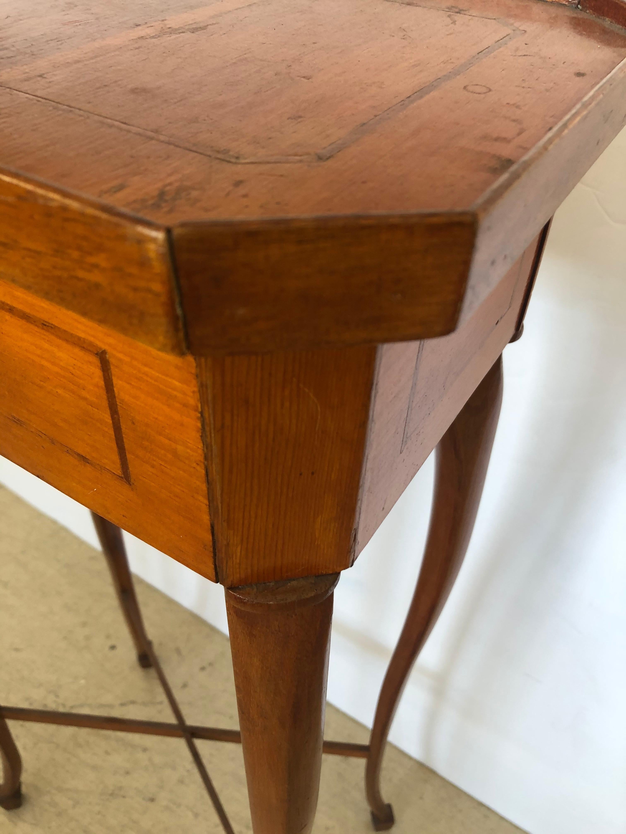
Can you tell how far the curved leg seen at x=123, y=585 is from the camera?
62.7 inches

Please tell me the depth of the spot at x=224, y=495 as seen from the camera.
29.8 inches

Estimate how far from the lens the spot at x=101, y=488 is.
32.6 inches

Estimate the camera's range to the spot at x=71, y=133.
27.8 inches

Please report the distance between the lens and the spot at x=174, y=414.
29.2 inches

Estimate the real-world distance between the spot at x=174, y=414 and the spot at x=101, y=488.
4.9 inches

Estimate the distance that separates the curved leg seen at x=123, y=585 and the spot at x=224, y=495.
35.0 inches

